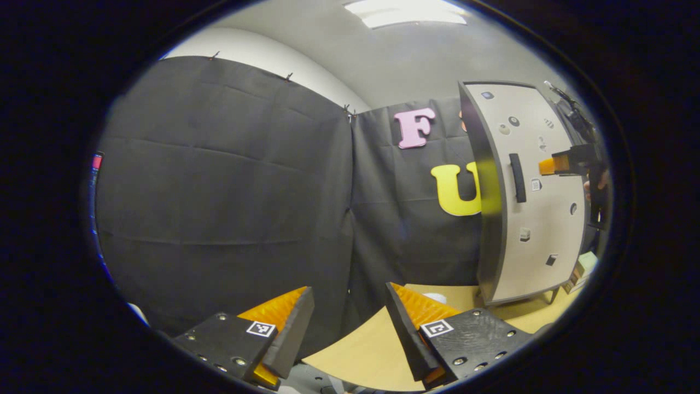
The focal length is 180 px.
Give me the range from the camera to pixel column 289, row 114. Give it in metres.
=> 0.86 m
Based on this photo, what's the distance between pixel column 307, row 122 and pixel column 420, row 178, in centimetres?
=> 79 cm
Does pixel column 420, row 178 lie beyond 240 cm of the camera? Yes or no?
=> no
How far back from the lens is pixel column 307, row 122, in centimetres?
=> 97 cm
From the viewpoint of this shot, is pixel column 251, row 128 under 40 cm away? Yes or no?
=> no
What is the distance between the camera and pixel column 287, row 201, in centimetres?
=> 78 cm
